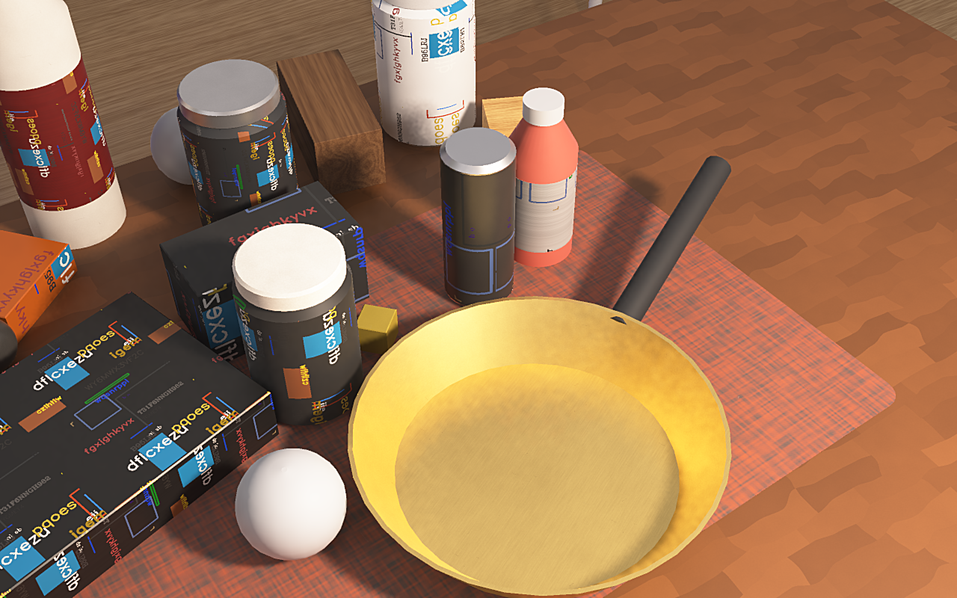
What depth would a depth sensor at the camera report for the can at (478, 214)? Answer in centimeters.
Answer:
77.8
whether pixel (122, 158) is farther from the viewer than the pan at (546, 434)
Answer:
Yes.
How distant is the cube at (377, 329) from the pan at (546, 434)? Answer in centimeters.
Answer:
14.4
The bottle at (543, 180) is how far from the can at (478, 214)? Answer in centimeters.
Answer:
7.0
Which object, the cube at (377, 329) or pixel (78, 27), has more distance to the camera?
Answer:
pixel (78, 27)
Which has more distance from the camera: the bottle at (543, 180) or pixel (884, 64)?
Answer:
pixel (884, 64)
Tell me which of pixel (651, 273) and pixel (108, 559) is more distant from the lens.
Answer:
pixel (651, 273)
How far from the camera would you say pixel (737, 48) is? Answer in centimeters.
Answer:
111.1
